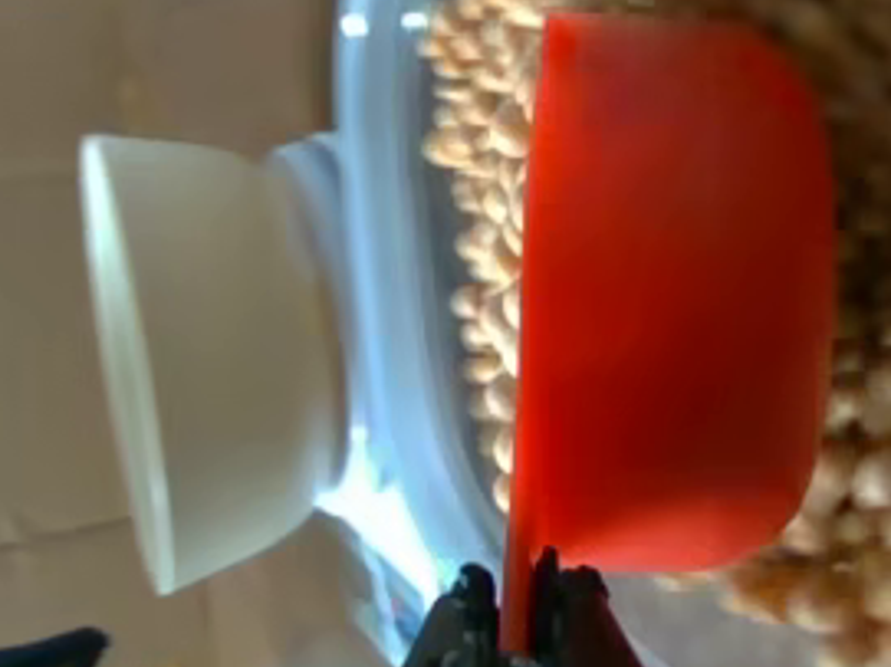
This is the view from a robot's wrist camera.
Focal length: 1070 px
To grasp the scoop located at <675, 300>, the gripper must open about 1.2 inches.
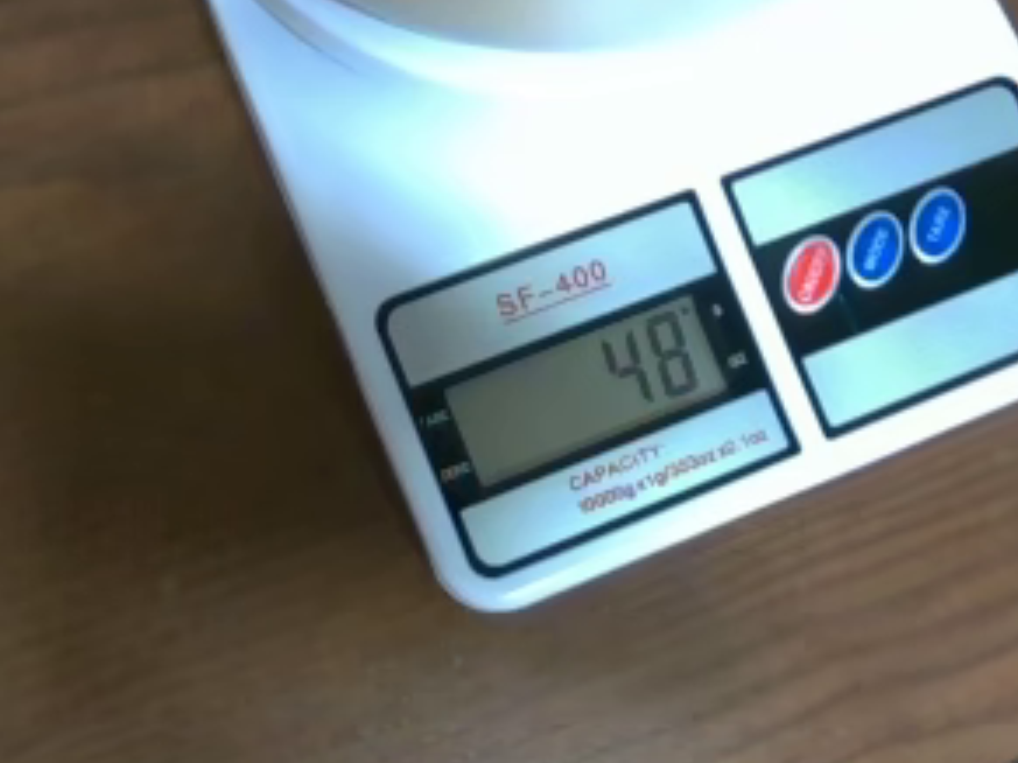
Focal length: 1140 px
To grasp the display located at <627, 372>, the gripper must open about 0.8 inches.
